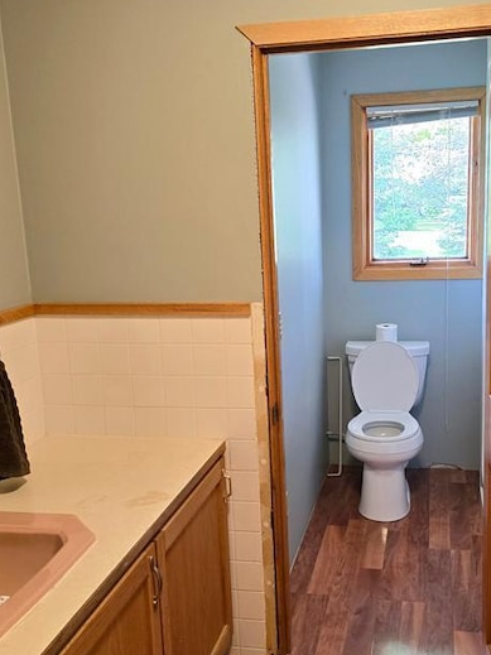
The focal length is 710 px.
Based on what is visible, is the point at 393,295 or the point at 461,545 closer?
the point at 461,545

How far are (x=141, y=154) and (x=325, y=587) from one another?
189 centimetres

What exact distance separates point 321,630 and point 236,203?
64.1 inches

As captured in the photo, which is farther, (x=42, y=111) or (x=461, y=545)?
(x=461, y=545)

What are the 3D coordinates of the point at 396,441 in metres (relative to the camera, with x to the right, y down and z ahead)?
(0.75, 0.56, 3.44)

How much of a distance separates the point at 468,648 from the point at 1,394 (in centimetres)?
183

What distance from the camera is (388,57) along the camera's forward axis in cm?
388

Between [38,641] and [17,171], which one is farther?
[17,171]

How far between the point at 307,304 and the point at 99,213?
147 centimetres

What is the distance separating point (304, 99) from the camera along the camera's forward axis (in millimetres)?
3505

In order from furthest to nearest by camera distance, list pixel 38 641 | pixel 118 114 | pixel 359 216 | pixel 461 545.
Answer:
pixel 359 216 → pixel 461 545 → pixel 118 114 → pixel 38 641

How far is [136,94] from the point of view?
7.50 ft

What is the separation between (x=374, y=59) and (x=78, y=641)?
3.43 m

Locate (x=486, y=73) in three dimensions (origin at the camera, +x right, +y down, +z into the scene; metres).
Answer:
(1.28, -1.35, 3.72)

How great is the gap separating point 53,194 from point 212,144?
1.85 ft

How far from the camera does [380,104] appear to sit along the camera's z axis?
3.93 m

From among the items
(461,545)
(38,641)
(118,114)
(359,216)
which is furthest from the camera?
(359,216)

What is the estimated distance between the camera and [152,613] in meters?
1.76

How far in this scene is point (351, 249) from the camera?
161 inches

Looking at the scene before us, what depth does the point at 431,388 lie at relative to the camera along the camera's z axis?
4.05 meters

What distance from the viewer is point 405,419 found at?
3.74m

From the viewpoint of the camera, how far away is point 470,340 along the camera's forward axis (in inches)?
156

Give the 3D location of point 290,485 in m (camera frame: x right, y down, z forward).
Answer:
(0.21, 0.71, 3.15)
